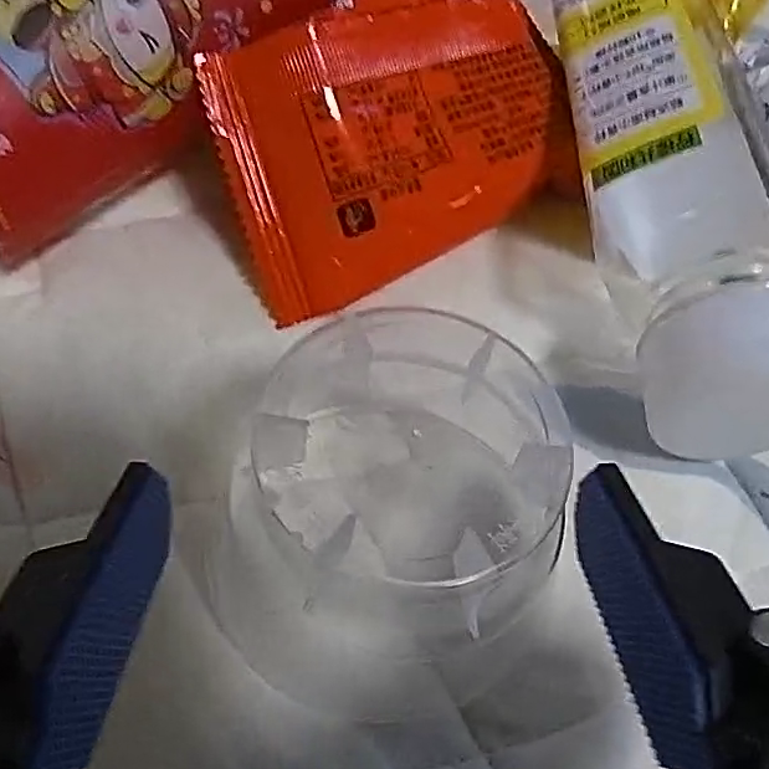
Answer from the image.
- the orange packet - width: 2.4 in
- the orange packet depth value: 6.5 in
